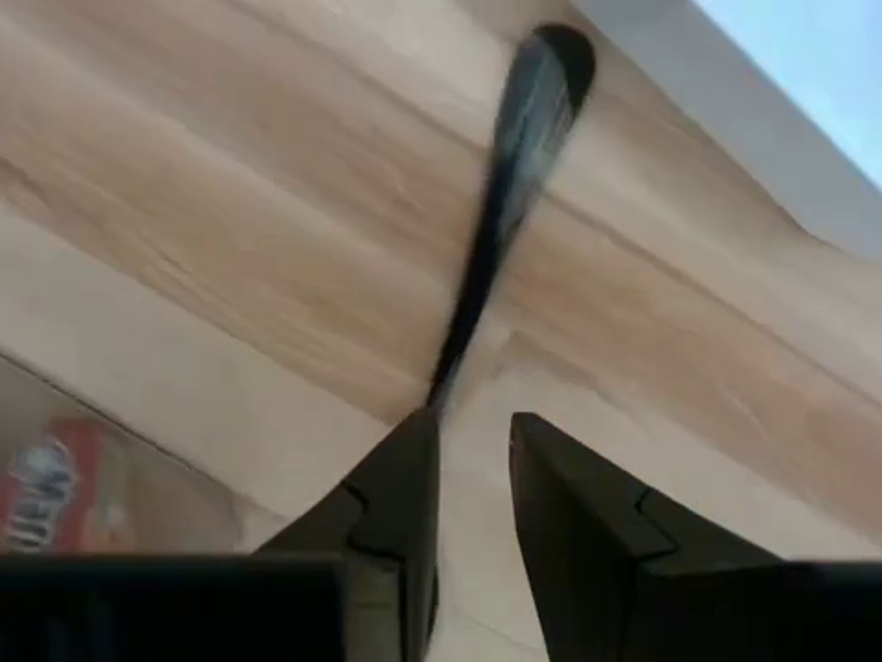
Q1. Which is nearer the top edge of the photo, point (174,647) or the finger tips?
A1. the finger tips

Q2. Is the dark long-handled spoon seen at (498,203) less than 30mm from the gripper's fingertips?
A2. nope

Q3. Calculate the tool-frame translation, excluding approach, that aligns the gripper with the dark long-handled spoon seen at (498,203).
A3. right 9mm; up 34mm

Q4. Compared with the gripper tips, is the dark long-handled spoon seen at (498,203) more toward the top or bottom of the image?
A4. top

